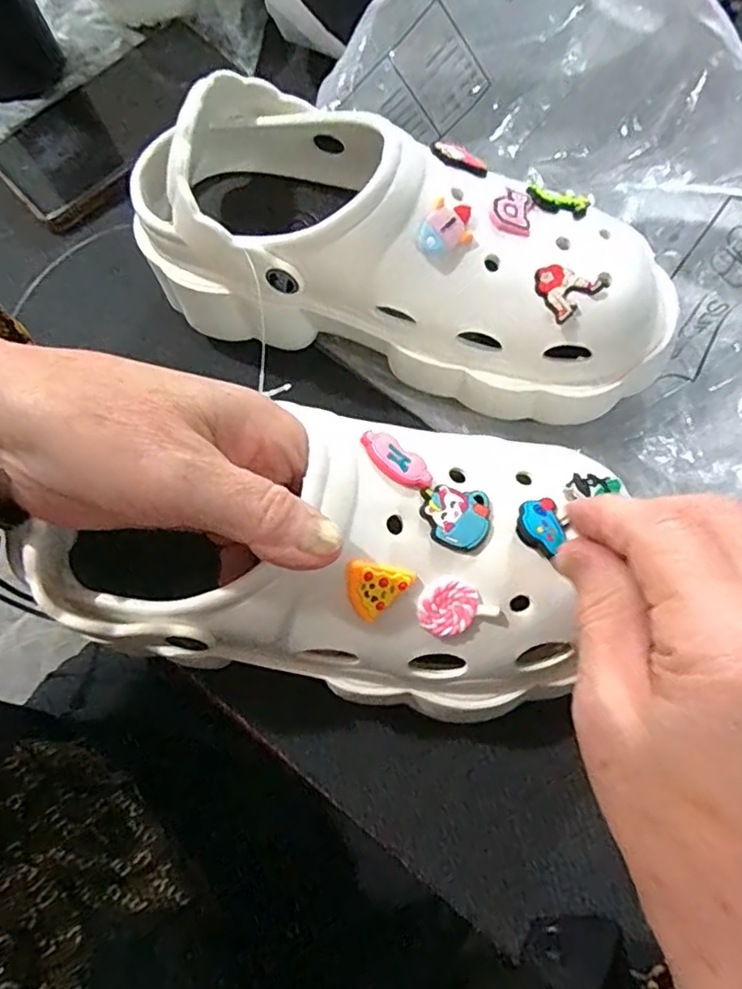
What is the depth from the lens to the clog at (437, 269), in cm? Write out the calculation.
Edges: (129, 177), (673, 341)
Actual size across the view: about 27.6 cm
Apparent size = sqrt((673 - 129)^2 + (341 - 177)^2) = 568 px
Focal length: about 600 px
Depth = focal length * actual size / apparent size = 600 * 27.6 / 568 = 29.2 cm
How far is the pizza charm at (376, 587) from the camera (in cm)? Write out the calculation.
Edges: (345, 580), (416, 580)
Actual size across the view: about 2.5 cm
Apparent size = 416 - 345 = 71 px
Depth = focal length * actual size / apparent size = 600 * 2.5 / 71 = 21.1 cm
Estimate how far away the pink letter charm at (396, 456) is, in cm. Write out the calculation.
Edges: (361, 436), (430, 486)
Actual size across the view: about 3.1 cm
Apparent size = sqrt((430 - 361)^2 + (486 - 436)^2) = 85 px
Depth = focal length * actual size / apparent size = 600 * 3.1 / 85 = 21.9 cm
